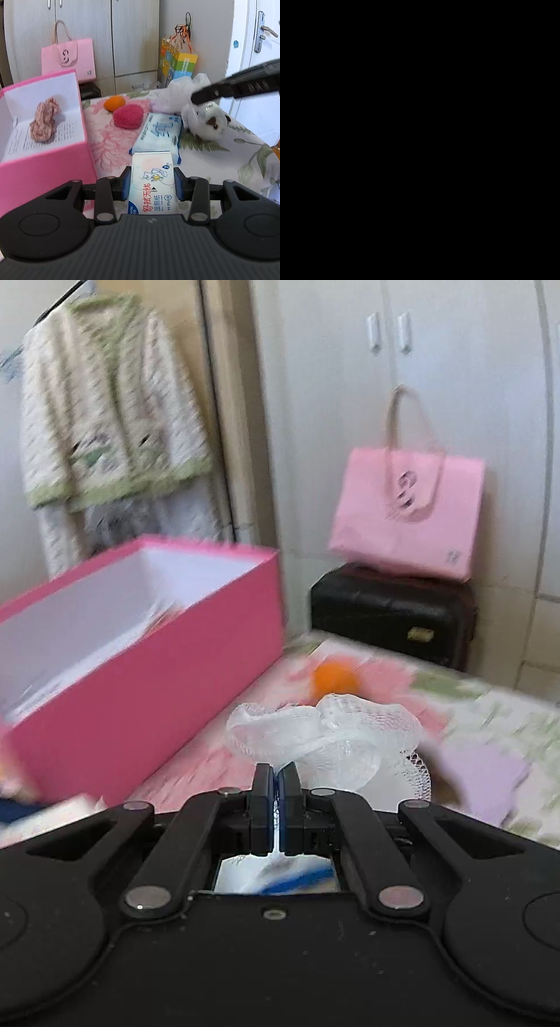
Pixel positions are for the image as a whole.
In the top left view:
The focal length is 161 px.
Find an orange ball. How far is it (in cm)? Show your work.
Position in the image: (114, 103)
Opposite edges: (105, 109), (123, 97)
Apparent size = √((123 - 105)² + (109 - 97)²) = 22 px
True size ≈ 5.2 cm
Distance from the camera = focal length × true size / apparent size = 161 × 5.2 / 22 = 38.1 cm
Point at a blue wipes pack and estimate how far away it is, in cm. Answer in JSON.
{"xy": [160, 134], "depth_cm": 28.2}
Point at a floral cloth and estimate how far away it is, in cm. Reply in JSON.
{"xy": [224, 159], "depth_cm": 26.0}
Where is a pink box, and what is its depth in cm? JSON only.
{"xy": [31, 166], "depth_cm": 10.4}
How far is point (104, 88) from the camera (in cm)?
105.9
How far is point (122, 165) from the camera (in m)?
0.246
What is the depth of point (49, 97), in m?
0.322
